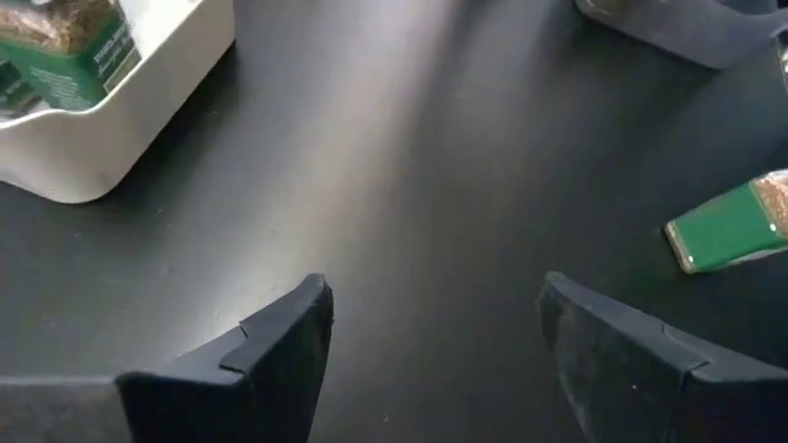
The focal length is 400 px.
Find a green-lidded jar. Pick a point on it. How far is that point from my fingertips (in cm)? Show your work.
Where the fingertips would meet: at (434, 295), depth: about 11.0 cm
Green-lidded jar: at (729, 233), depth: about 26.8 cm
Ahead = object depth - fingertip depth = 26.8 - 11.0 = 15.8 cm
Right of the fingertips: about 21.5 cm
Down from the fingertips: about -1.4 cm
Straight-line distance = sqrt(ahead^2 + right^2 + down^2) = sqrt(15.8^2 + 21.5^2 + (-1.4)^2) = 26.7 cm
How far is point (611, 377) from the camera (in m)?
0.075
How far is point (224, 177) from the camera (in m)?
0.258
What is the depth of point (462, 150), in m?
0.308
